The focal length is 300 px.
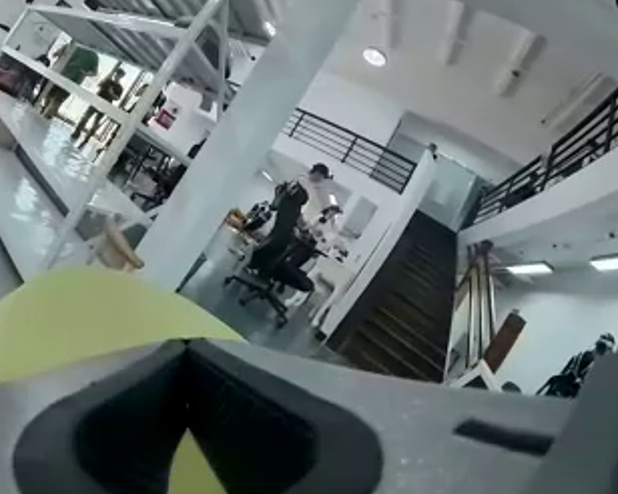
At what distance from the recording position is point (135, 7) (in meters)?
1.661

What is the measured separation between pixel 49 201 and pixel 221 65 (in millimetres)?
1784

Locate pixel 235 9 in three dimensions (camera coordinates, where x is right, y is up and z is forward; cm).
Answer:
(-30.4, 131.7, 135.8)

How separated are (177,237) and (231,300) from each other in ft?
4.027

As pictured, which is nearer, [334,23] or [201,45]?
[201,45]

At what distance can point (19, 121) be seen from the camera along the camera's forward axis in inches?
48.40

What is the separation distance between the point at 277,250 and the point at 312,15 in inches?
70.86

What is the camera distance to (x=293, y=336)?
9.219 feet

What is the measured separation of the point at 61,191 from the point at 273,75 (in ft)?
3.887

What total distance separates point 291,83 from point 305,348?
7.002 feet

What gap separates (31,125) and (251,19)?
1.670m

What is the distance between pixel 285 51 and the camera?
1391 millimetres

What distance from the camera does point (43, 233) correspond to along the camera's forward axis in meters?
1.346

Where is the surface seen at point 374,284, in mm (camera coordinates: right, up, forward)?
(707, -402, 3527)

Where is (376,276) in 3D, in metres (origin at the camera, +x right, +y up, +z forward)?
(0.721, -0.314, 3.497)

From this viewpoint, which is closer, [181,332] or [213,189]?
[181,332]

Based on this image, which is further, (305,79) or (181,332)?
(305,79)

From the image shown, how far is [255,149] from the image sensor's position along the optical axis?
147.2 cm

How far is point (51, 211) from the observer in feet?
5.439

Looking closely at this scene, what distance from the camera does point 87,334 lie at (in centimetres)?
34.5

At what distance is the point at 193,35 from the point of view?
3.178 ft
